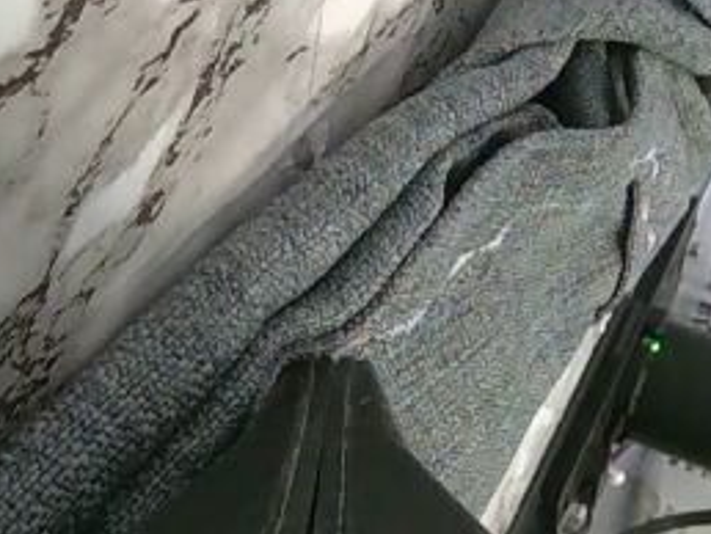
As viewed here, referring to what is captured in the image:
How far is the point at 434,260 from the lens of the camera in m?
0.153

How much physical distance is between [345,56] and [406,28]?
0.063 ft

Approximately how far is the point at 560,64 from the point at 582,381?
0.309m

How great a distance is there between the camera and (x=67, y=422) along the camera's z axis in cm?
10.8

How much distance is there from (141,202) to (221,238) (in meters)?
0.019

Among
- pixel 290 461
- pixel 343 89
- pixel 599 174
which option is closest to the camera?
pixel 290 461

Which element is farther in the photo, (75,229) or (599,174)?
(599,174)

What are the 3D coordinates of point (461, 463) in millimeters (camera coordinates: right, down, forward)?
(18, 33, 183)

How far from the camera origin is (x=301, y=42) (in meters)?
0.132

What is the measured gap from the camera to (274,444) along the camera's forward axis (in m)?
0.107

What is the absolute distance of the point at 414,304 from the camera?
0.510 ft

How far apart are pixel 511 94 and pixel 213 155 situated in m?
0.058

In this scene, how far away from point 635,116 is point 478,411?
5.9 cm

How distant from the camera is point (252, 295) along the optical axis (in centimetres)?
12.7

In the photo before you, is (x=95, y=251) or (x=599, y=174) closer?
(x=95, y=251)

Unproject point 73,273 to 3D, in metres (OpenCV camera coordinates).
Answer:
(-0.028, 0.001, 0.106)

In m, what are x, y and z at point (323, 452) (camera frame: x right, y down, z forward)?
(-0.003, 0.018, 0.105)

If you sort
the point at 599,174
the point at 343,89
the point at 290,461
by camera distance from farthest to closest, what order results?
the point at 599,174
the point at 343,89
the point at 290,461

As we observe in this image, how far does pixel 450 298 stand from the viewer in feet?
0.548

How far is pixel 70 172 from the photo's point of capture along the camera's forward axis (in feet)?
0.329

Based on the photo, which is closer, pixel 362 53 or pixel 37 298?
pixel 37 298

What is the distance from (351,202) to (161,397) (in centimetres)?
3.7

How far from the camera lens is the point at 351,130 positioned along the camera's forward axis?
155 millimetres
